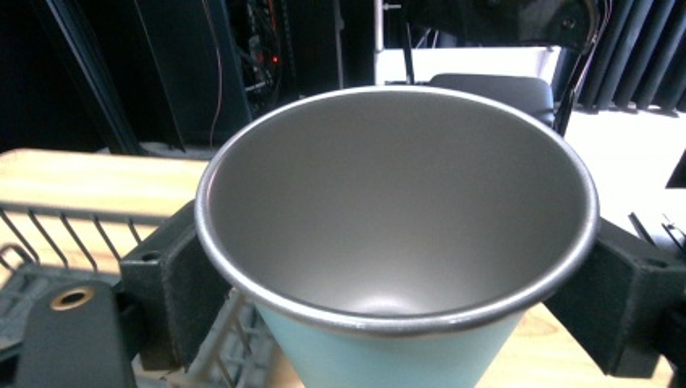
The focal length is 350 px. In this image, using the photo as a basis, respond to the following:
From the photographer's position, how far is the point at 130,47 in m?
1.36

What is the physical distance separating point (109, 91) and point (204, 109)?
0.35 meters

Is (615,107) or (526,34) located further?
(615,107)

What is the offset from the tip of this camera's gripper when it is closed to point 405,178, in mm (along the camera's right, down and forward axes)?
(13, -12, 8)

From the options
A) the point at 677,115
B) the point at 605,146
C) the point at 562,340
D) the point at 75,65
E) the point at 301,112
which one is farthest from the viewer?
the point at 677,115

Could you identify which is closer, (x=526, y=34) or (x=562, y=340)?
(x=562, y=340)

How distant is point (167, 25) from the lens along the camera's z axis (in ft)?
4.34

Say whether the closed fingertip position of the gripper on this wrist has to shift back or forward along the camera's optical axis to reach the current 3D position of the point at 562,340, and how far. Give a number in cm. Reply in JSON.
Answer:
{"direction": "forward", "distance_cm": 12.7}

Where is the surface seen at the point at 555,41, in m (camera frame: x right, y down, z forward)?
(0.500, -0.358, 0.818)

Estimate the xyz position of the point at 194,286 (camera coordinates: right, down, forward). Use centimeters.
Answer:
(-3.0, 1.9, 7.2)

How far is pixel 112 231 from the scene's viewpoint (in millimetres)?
370

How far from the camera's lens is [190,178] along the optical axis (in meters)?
0.45

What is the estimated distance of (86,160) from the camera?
1.656ft

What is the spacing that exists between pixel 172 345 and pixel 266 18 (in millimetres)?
2068

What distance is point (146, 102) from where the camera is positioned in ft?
4.92

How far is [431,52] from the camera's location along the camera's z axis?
1557 mm

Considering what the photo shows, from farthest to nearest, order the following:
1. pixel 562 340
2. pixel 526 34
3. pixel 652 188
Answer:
pixel 652 188 → pixel 526 34 → pixel 562 340

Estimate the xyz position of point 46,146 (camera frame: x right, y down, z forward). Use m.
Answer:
(-1.049, -0.168, 1.235)

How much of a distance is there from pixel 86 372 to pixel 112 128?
62.63 inches

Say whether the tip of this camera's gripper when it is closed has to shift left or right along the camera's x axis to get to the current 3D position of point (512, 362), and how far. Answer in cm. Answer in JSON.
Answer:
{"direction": "right", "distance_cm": 10.3}

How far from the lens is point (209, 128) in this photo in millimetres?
1593

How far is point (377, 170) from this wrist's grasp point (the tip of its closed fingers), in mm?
17

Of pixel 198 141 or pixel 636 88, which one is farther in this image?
pixel 636 88

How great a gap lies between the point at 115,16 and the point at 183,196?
4.191ft

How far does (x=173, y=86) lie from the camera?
148.0cm

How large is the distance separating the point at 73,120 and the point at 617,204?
2022 mm

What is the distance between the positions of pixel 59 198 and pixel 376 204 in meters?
0.47
